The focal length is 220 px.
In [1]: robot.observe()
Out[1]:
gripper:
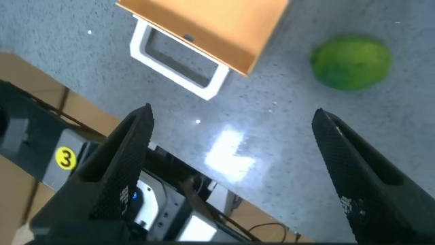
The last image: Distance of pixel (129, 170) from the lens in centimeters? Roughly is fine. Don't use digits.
nine centimetres
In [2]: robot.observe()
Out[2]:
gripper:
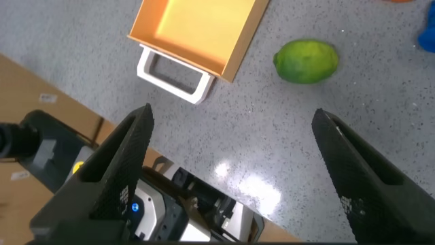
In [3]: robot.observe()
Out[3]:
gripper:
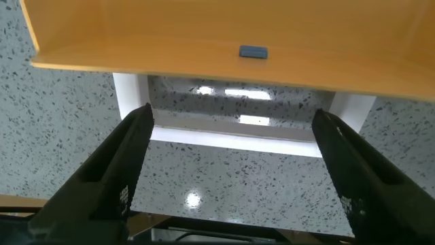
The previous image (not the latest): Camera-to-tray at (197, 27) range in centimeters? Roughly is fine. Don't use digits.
forty-one centimetres
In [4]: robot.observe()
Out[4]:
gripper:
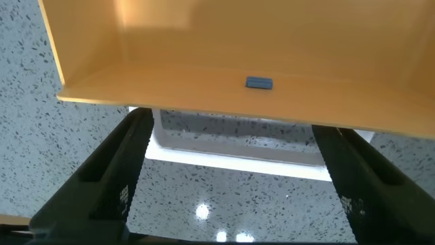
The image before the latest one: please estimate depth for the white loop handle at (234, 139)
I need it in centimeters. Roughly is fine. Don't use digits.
fourteen centimetres
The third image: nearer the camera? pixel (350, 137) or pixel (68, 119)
pixel (350, 137)
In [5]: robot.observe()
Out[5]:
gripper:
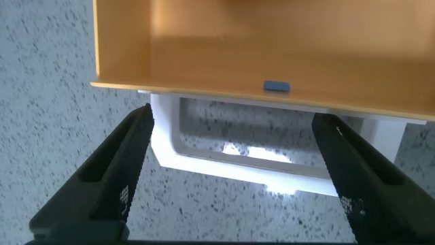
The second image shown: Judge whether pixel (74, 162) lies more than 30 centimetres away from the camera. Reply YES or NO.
YES
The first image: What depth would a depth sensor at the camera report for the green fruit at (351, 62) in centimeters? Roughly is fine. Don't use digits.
twenty-four centimetres
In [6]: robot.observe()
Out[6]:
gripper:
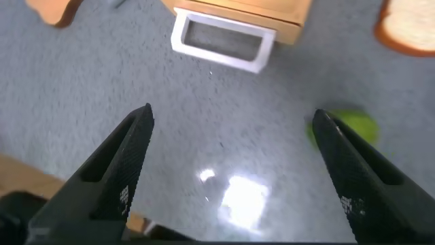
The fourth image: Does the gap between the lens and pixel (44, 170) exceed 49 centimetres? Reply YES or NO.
NO
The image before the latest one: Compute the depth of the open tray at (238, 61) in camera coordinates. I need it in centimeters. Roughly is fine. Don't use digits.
fourteen centimetres
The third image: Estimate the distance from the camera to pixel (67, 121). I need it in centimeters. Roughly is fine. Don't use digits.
eighteen centimetres
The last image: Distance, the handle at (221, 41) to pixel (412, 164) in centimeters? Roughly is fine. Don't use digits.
thirty-three centimetres
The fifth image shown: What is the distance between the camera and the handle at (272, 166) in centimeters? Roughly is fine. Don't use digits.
fourteen centimetres
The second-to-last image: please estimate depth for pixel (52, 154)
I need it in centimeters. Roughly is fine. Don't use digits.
twenty-three centimetres
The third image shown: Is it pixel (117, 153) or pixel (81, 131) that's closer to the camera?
pixel (117, 153)
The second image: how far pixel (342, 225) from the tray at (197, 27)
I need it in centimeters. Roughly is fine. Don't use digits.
forty-one centimetres
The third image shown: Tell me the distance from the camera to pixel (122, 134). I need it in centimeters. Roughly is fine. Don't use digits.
nine centimetres
